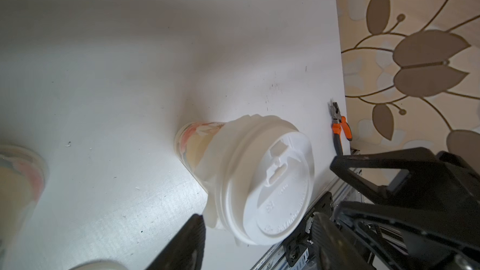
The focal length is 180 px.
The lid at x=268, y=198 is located 2.9 cm from the end effector's fingertips.
